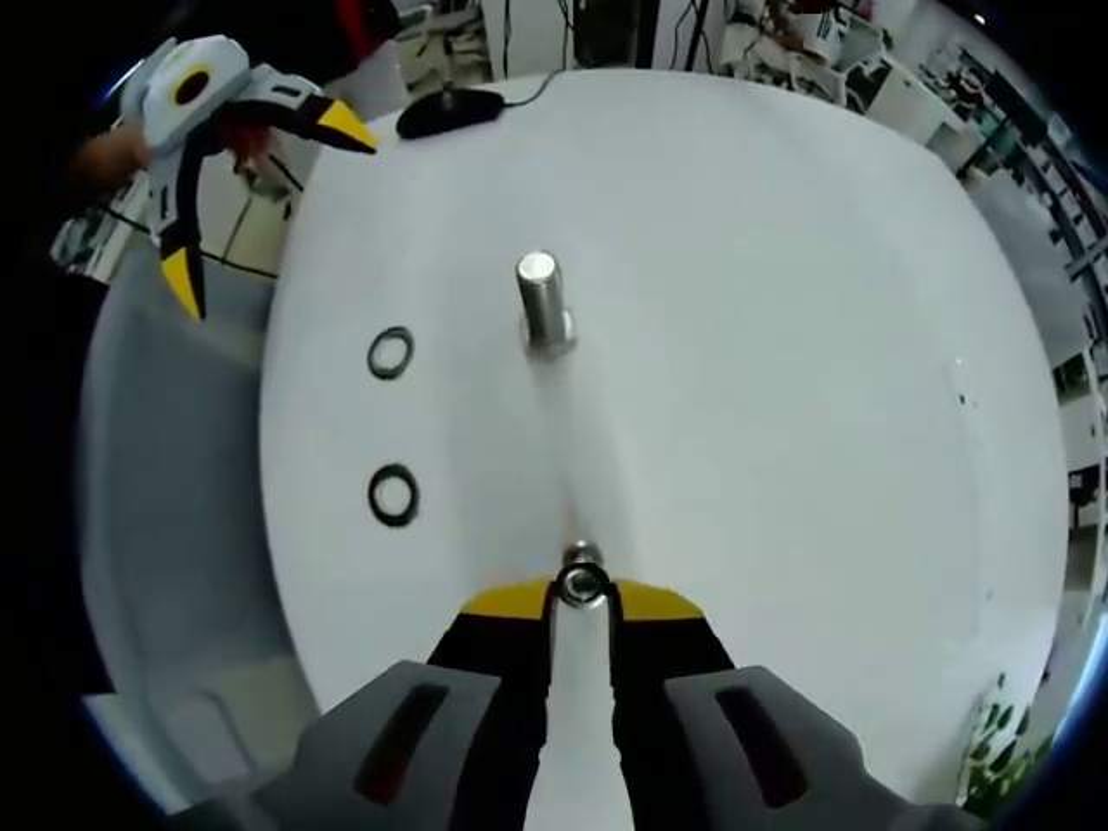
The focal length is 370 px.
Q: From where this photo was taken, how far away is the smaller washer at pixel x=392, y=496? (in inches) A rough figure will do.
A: Close to 7 inches.
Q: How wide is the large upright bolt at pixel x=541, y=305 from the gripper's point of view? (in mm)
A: About 19 millimetres.
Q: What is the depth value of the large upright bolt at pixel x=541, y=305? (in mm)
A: The depth is 158 millimetres.
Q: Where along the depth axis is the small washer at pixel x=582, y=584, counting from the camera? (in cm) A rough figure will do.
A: 12 centimetres.
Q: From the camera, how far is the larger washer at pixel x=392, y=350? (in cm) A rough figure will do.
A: Close to 21 centimetres.
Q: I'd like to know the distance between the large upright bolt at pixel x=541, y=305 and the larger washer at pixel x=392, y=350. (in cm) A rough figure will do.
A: Close to 11 centimetres.
